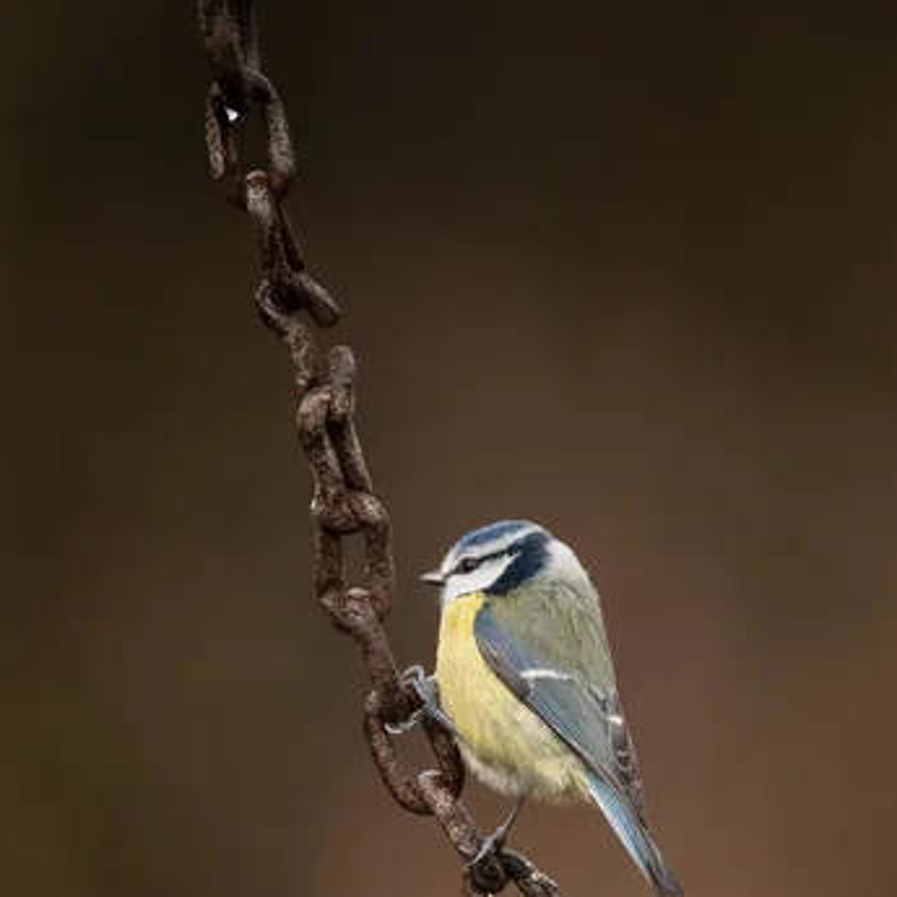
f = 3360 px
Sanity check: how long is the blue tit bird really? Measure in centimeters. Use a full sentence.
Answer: The span of the blue tit bird along its longest direction is 10.6 cm.
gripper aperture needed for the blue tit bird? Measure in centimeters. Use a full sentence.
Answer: Width-wise, the blue tit bird comes in at 4.7 cm.
